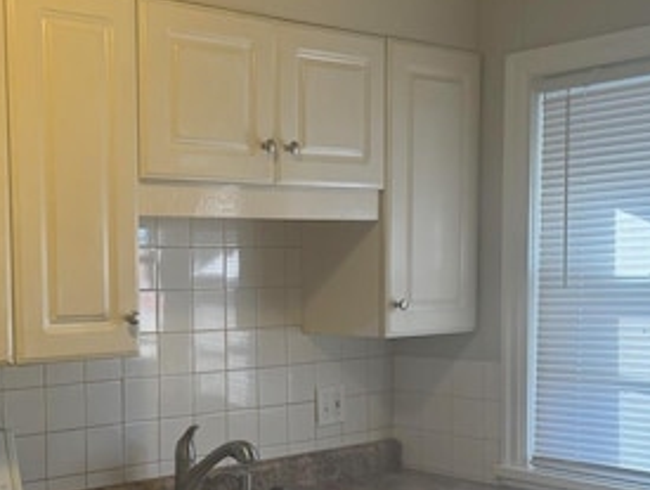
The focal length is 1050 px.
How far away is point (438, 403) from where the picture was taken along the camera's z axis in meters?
3.13

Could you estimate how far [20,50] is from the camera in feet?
6.65

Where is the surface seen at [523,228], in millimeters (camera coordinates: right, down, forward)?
(527, -39, 2947)

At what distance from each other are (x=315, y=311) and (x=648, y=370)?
860 millimetres

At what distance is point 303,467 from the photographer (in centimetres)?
293

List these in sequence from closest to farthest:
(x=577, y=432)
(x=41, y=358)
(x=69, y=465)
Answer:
(x=41, y=358), (x=69, y=465), (x=577, y=432)

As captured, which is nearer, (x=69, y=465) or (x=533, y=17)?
(x=69, y=465)

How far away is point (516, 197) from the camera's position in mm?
2967

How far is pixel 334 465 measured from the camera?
3.02 m

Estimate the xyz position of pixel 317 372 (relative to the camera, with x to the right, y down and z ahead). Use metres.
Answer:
(-0.02, 0.37, 3.02)

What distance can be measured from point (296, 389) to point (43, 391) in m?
0.82

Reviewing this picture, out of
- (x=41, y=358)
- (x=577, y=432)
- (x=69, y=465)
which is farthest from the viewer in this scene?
(x=577, y=432)

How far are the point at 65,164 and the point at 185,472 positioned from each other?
0.85 metres

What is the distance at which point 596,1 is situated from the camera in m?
2.84

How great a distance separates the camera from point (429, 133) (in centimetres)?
289

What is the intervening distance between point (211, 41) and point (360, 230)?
700mm

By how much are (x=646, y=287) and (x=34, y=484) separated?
1.57 metres

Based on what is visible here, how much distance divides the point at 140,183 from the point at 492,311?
3.93 ft

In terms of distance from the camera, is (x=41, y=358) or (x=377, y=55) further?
(x=377, y=55)

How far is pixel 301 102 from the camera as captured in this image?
2555mm

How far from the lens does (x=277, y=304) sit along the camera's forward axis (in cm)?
292

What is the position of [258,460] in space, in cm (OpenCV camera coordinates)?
(-18, 59, 283)
